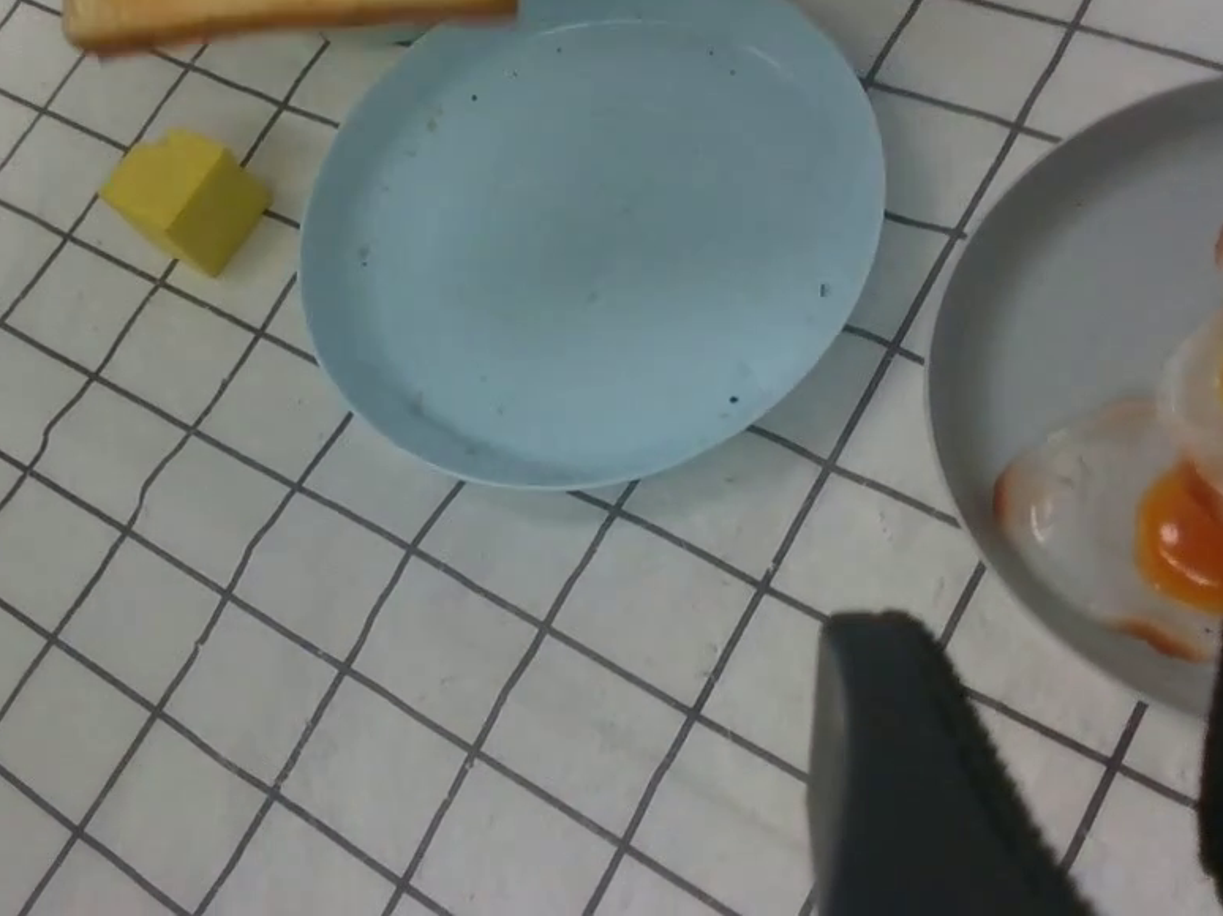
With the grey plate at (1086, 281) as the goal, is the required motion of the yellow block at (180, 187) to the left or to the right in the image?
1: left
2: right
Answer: 2
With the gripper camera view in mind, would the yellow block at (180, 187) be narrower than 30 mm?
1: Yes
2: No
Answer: 2
